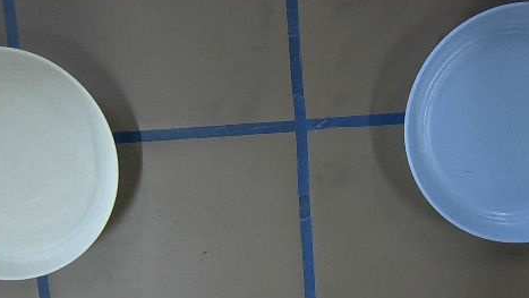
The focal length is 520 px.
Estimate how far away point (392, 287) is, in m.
0.488
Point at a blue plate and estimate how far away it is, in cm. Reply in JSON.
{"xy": [522, 120], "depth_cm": 46.1}
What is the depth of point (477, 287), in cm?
48.7
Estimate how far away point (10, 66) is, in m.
0.445
